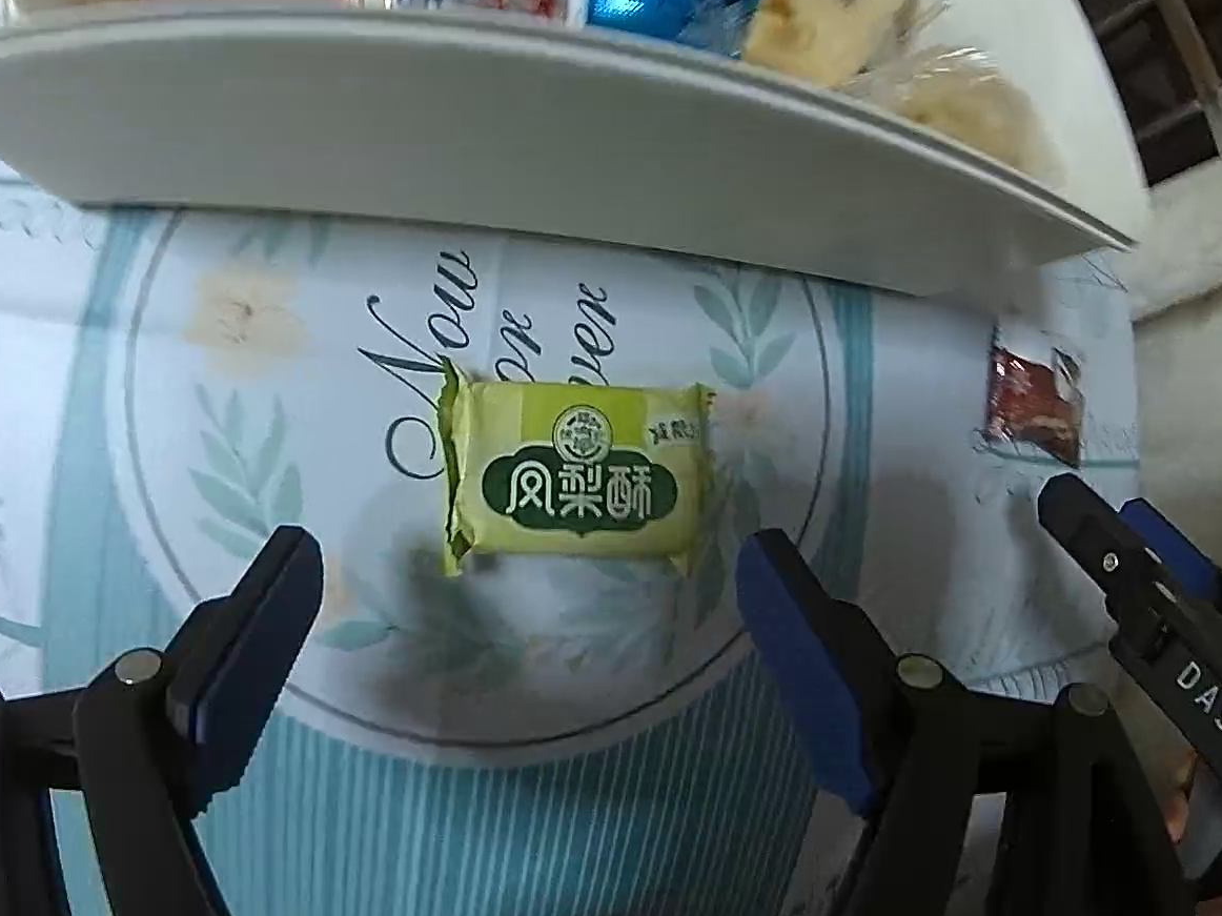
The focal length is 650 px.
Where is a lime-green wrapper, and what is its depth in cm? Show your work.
Location: (569, 470)
Edges: (570, 556), (575, 385)
Apparent span = sqrt((575 - 570)**2 + (556 - 385)**2) = 171 px
Real span ~ 3.4 cm
Distance = focal length * real span / apparent span = 650 * 3.4 / 171 = 12.9 cm
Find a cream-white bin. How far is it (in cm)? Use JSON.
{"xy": [306, 104], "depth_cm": 8.7}
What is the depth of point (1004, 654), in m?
0.15
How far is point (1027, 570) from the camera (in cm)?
15.6
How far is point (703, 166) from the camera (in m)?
0.10
